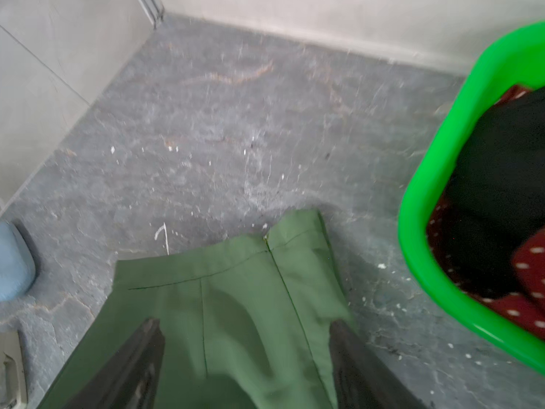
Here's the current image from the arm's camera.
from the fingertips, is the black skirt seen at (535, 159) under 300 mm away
yes
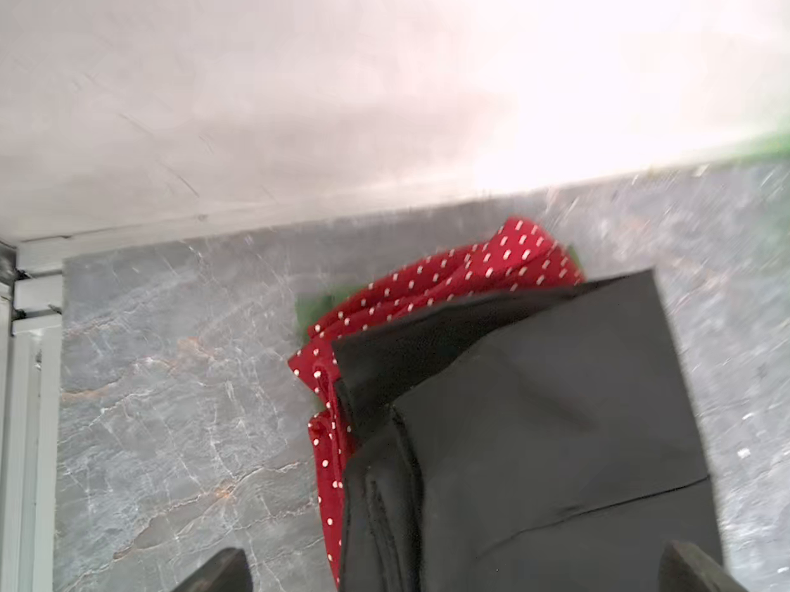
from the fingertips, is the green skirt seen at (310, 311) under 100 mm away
no
